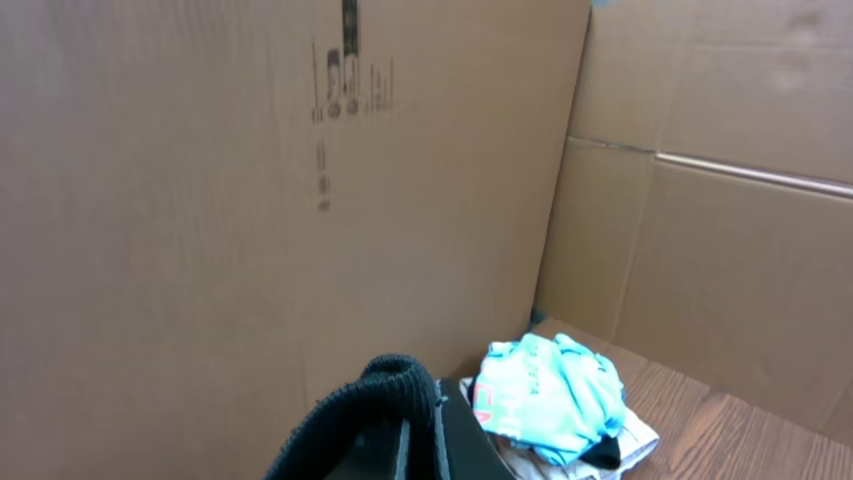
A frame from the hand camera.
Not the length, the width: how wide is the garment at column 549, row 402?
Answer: About 0.232 meters.
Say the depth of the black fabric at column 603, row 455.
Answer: About 0.651 meters.
